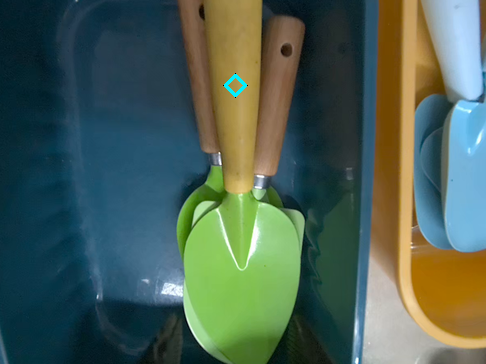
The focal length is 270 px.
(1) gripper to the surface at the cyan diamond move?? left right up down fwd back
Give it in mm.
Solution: left 3; up 67; forward 61
